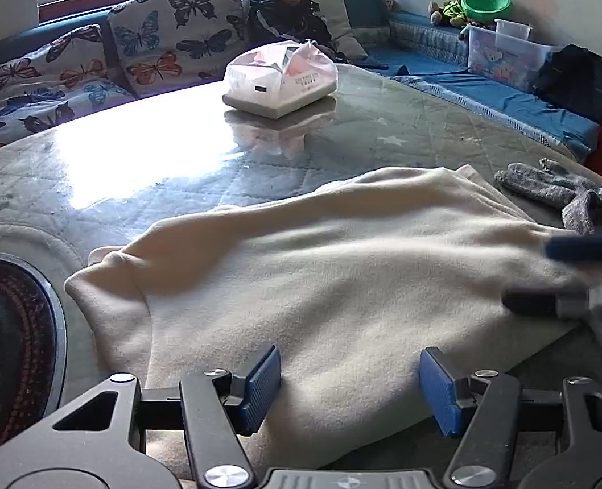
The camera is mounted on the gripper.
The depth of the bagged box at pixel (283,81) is 16.5 inches.
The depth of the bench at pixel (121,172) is 13.6 inches.
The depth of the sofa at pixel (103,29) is 56.0 inches.
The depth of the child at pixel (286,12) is 65.2 inches.
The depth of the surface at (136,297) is 7.7 inches.
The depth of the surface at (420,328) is 6.9 inches.
